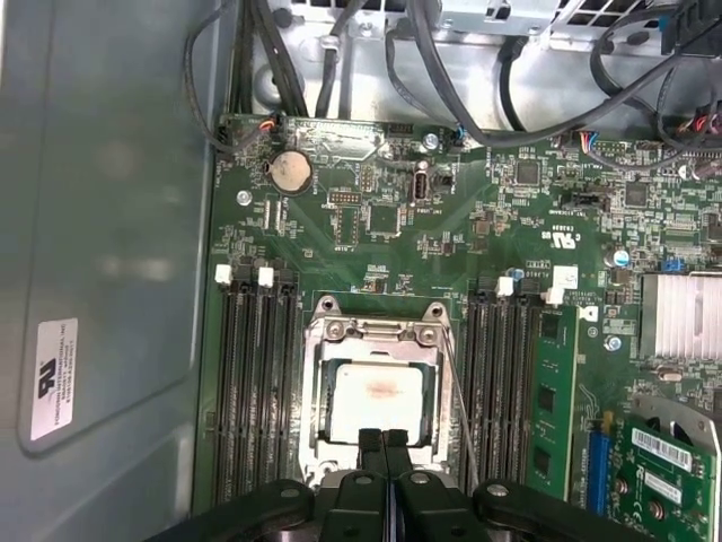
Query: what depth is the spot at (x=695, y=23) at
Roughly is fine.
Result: 17 cm
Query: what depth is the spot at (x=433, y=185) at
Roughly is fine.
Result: 23 cm
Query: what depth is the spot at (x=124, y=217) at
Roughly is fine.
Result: 15 cm
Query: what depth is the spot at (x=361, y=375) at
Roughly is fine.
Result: 22 cm
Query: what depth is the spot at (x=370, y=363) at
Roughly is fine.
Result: 22 cm
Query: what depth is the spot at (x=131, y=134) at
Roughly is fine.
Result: 15 cm
